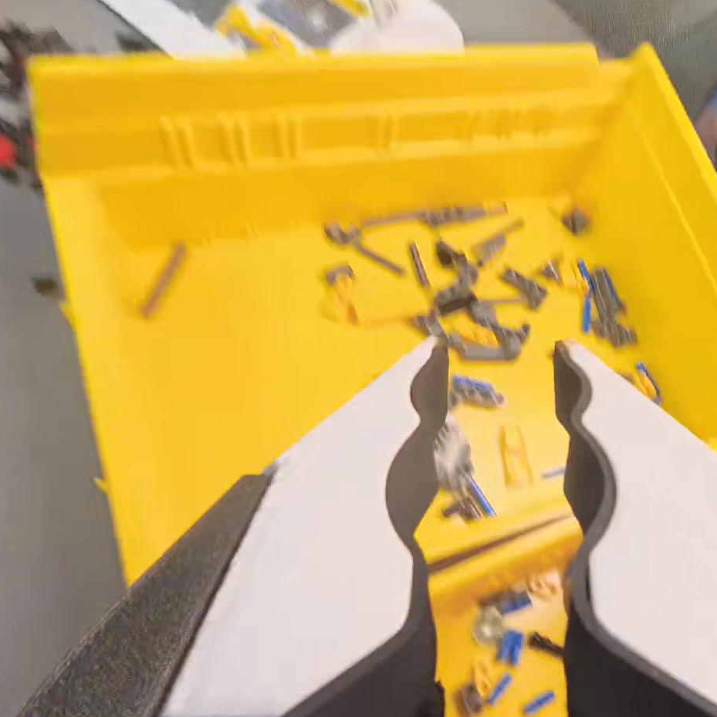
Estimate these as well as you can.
Compute the norm of the vector from the spot at pixel (x=261, y=609) to the yellow parts bin at (x=246, y=387). (Unit: inches) Answer in a sentence.
=> The straight-line distance between the spot at pixel (x=261, y=609) and the yellow parts bin at (x=246, y=387) is 10 in.
If I'm looking through this camera, how far away is the yellow parts bin at (x=246, y=387), in inches? Answer in a sentence.
=> Seen from the camera, the yellow parts bin at (x=246, y=387) lies at a depth of 13 in.
please estimate depth for the spot at pixel (x=261, y=609)
(Unit: inches) Answer in a sentence.
=> The z-distance from the camera to the spot at pixel (x=261, y=609) is 3 in.
Camera-to-spot at pixel (x=358, y=440) range, in inches? Answer in a sentence.
=> The camera sees the spot at pixel (x=358, y=440) at a depth of 4 in.
